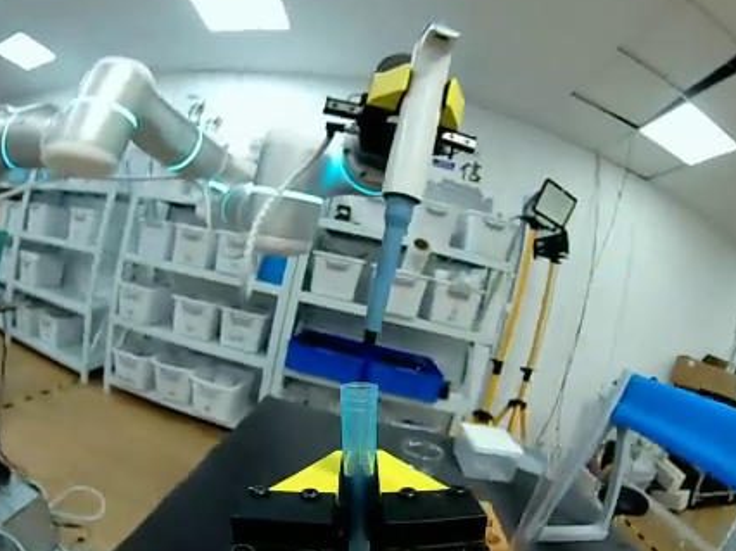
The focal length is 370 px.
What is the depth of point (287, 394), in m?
2.218
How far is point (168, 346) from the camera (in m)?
2.317
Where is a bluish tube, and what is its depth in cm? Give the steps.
Location: (398, 204)
Endpoints: (377, 335), (401, 195)
Apparent size = √((401 − 377)² + (335 − 195)²) = 142 px
Actual size ≈ 8.2 cm
Distance from the camera = focal length × actual size ÷ apparent size = 370 × 8.2 ÷ 142 = 21.4 cm
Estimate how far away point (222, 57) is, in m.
2.147
